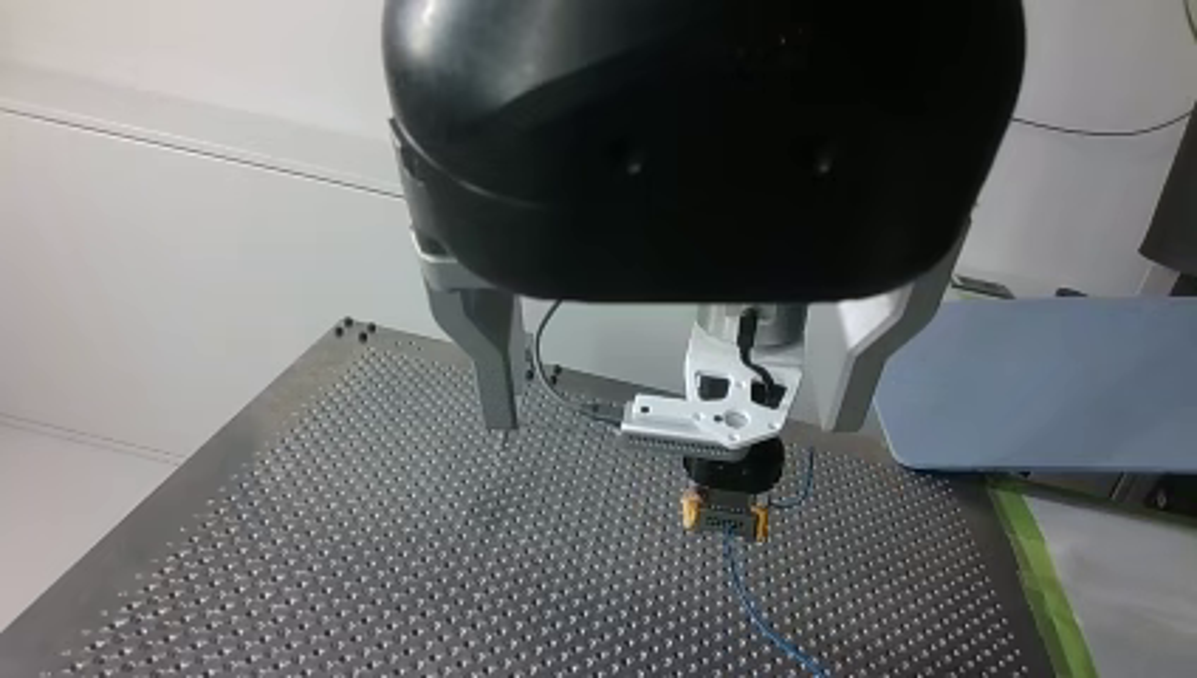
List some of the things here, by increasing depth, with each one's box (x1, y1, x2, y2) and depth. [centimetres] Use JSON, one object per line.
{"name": "blue cable", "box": [726, 446, 827, 678], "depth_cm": 77.6}
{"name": "blue gray panel", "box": [875, 299, 1197, 472], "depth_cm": 108.2}

